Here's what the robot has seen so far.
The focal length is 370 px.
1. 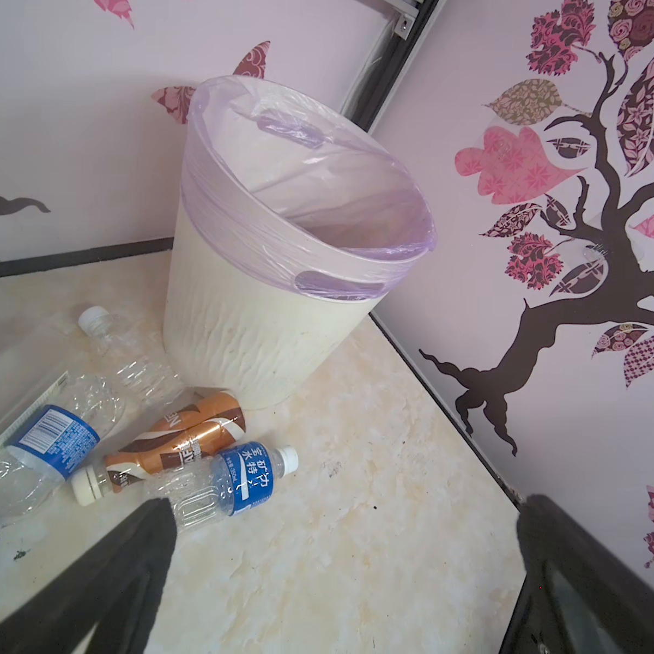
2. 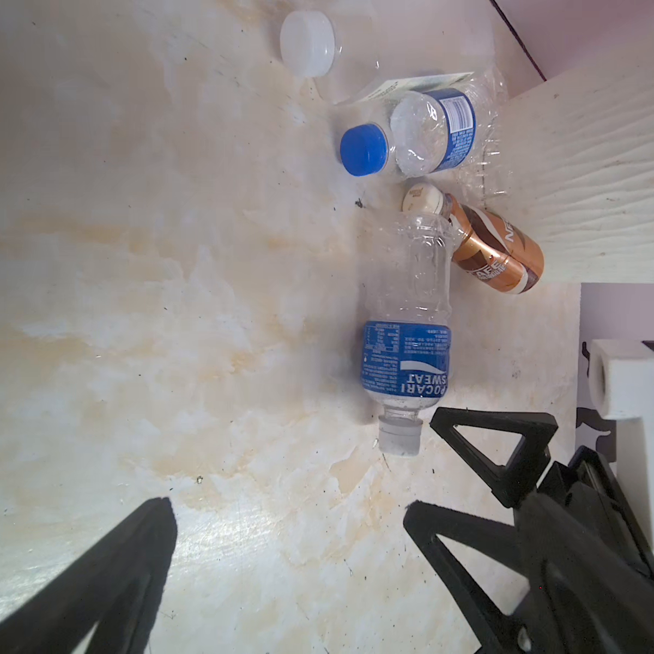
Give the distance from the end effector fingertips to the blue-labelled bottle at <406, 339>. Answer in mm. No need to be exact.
163 mm
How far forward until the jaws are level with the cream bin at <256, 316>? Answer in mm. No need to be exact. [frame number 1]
247 mm
